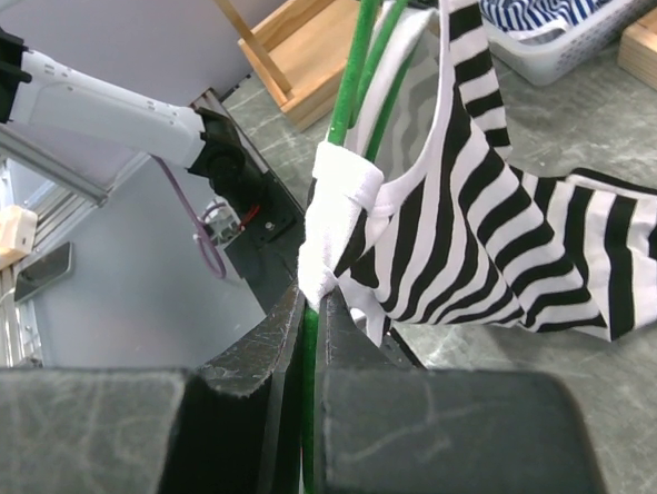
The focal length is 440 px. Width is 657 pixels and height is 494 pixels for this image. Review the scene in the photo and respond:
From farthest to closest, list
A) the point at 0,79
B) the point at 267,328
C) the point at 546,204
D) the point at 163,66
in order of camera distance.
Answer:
the point at 163,66 → the point at 546,204 → the point at 0,79 → the point at 267,328

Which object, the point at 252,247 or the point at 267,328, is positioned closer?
the point at 267,328

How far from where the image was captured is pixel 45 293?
0.805m

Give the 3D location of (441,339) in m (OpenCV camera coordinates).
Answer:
(0.123, 0.101, 0.476)

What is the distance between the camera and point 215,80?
83.8 cm

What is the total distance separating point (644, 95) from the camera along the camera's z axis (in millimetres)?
486

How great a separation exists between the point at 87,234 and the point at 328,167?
825mm

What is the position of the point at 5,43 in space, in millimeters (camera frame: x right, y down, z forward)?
(-302, -189, 399)

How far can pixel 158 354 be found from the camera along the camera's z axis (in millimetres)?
631

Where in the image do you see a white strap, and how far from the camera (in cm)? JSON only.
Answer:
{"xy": [338, 210], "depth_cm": 13.1}

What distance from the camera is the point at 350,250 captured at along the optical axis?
13.4cm

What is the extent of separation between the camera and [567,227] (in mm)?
442

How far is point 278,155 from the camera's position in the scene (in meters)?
0.695

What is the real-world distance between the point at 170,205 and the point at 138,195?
94 mm

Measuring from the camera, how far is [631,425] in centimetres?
37.9

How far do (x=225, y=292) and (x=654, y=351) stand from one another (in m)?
0.500

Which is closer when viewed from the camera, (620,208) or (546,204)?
(620,208)

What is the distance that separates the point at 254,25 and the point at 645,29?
617mm

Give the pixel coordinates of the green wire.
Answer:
[349, 96]
